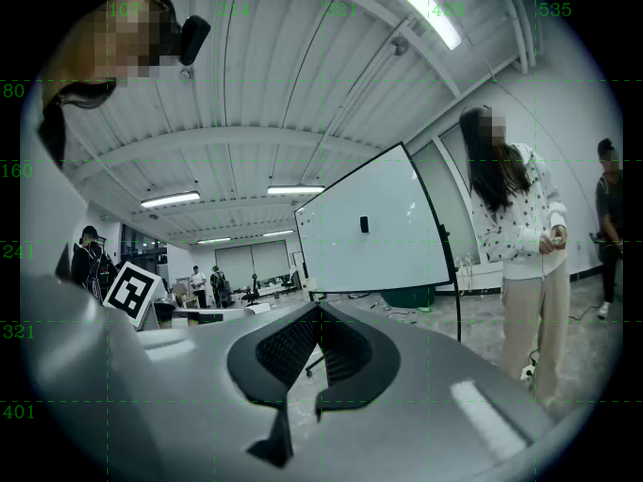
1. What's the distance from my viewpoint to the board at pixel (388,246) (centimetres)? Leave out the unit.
76.0
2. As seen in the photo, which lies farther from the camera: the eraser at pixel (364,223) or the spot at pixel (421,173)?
spot at pixel (421,173)
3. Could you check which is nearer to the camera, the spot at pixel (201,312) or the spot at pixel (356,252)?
spot at pixel (201,312)
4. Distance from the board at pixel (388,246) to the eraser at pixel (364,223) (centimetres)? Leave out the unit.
20.0
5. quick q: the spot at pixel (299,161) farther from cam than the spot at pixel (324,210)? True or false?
True.
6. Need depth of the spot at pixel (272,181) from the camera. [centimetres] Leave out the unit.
241.8
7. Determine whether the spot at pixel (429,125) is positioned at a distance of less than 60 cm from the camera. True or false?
False.
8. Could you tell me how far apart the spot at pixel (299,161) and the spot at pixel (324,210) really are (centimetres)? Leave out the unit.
146.7
